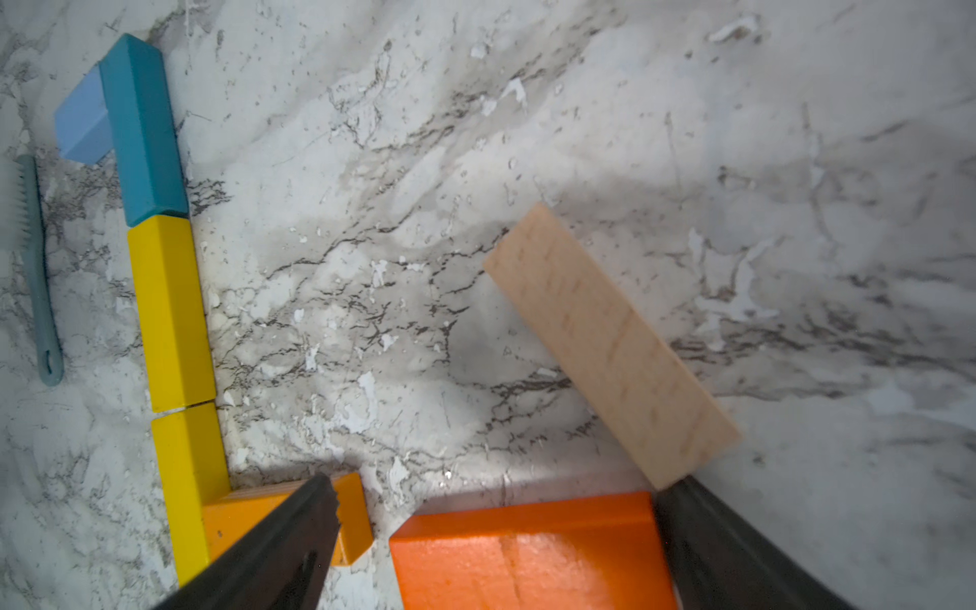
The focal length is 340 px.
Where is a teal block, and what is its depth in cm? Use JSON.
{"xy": [133, 77], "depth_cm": 17.5}
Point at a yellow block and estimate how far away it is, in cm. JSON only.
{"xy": [160, 238], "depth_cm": 17.0}
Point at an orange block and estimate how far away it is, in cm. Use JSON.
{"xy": [574, 553], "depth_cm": 9.4}
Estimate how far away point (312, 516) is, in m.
0.089
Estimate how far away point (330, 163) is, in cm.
14.5
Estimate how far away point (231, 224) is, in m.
0.171
